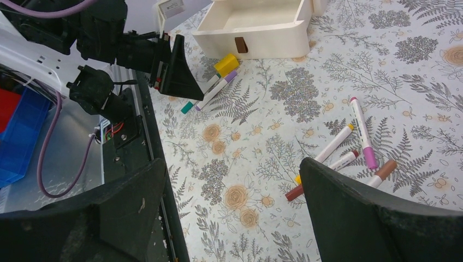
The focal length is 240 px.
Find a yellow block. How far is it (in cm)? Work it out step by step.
Pixel: (227, 65)
Opposite edges: (217, 72), (236, 58)
Size in the image = √((236 − 217)² + (72 − 58)²) = 24 px
Actual size ≈ 5.3 cm
Distance from the camera = focal length × actual size ÷ size in the image = 240 × 5.3 ÷ 24 = 53.0 cm
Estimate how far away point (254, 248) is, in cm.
34.0
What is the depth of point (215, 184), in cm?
41.8
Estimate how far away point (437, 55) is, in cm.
37.4
